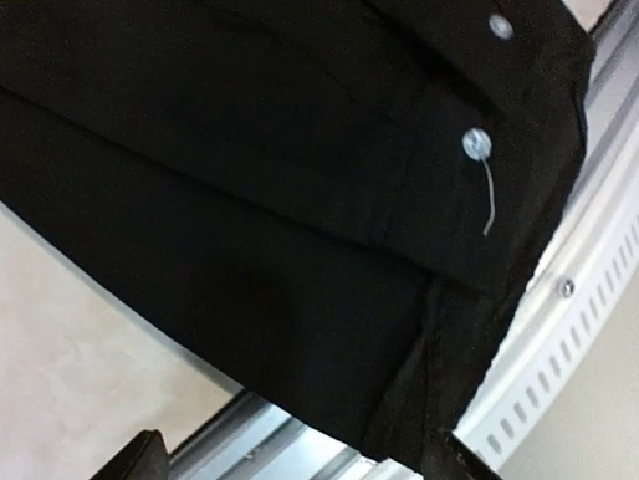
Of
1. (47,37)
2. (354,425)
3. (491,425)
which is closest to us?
(47,37)

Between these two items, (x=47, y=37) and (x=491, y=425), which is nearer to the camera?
(x=47, y=37)

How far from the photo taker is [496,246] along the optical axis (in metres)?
0.15

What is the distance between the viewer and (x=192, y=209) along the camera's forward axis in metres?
0.13

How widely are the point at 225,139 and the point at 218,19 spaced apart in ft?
0.15

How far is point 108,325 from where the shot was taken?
0.13 m

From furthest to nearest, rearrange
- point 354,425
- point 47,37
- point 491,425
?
1. point 491,425
2. point 354,425
3. point 47,37

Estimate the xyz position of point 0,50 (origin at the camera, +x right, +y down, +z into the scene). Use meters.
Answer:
(-0.108, -0.065, 0.105)

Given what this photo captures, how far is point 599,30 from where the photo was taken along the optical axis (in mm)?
219

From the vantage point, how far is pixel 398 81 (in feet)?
0.50

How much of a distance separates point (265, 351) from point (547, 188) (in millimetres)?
147

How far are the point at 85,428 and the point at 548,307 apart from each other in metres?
0.22

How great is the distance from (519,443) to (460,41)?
201mm

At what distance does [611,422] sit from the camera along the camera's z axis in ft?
0.76

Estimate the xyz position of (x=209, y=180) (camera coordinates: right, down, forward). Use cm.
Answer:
(-3.5, -1.9, 13.2)

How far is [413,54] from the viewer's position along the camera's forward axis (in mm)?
153

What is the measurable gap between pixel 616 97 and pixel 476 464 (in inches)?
10.20

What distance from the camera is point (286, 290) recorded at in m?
0.14

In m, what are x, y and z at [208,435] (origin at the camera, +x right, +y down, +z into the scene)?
(-0.040, 0.073, 0.142)

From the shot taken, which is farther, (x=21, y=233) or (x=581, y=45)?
(x=581, y=45)

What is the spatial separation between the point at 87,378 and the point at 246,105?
11.0cm

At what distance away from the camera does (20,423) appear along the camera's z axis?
0.12m

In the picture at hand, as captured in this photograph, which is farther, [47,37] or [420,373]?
[420,373]
